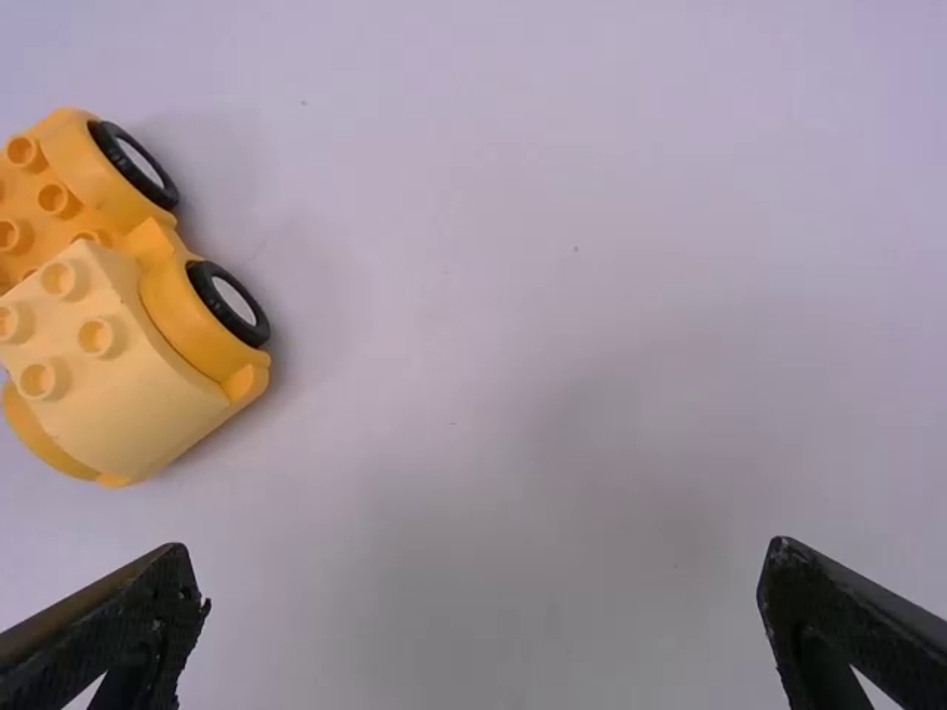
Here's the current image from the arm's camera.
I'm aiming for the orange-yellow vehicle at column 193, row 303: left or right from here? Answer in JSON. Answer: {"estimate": "left"}
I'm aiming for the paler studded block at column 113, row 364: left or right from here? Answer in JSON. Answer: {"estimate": "left"}
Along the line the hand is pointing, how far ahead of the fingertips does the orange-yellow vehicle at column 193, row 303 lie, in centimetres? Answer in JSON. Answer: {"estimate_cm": 5.7}
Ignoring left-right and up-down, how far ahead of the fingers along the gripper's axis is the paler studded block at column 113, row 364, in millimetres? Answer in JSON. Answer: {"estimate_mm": 45}
